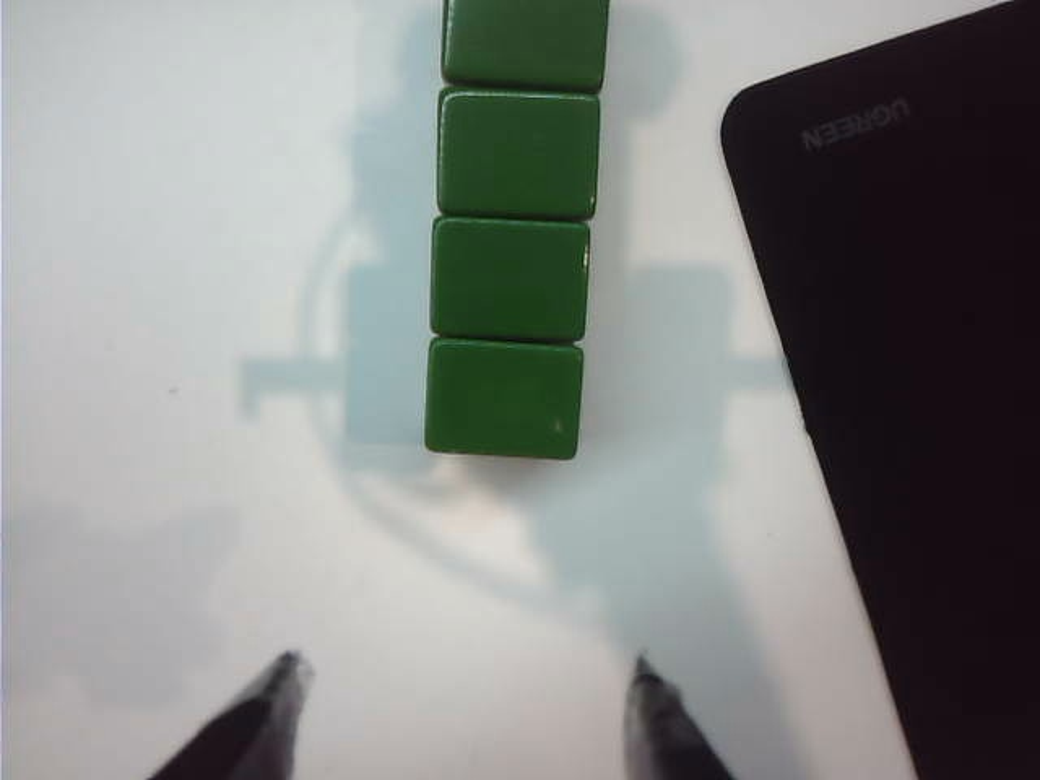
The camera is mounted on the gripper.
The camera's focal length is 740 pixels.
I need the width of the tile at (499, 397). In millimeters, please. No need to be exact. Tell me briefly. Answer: The estimated width of the tile at (499, 397) is 42 mm.
